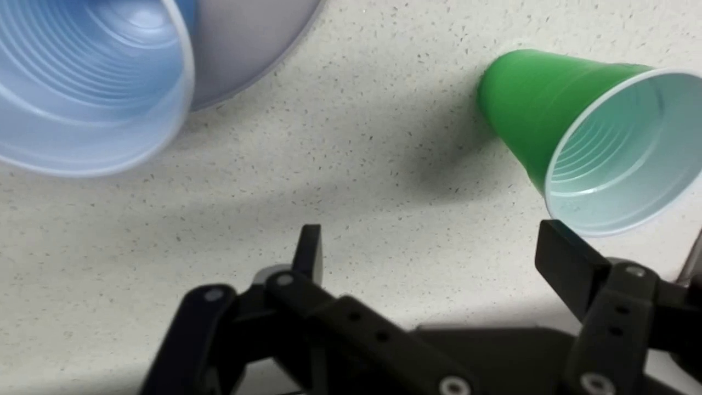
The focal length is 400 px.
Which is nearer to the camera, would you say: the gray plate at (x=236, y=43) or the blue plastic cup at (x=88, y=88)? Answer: That's the blue plastic cup.
